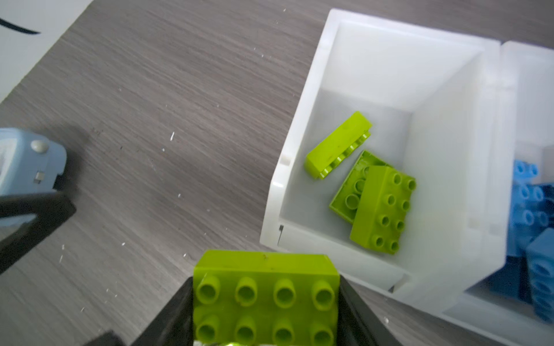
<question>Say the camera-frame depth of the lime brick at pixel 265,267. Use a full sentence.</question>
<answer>Measured from the camera, the lime brick at pixel 265,267 is 3.3in away.</answer>
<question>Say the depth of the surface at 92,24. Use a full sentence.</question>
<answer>Measured from the camera, the surface at 92,24 is 11.3in away.</answer>
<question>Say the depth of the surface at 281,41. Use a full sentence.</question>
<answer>Measured from the camera, the surface at 281,41 is 9.8in away.</answer>
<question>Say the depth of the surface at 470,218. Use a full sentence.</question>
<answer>Measured from the camera, the surface at 470,218 is 4.3in away.</answer>
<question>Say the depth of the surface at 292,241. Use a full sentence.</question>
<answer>Measured from the camera, the surface at 292,241 is 6.0in away.</answer>
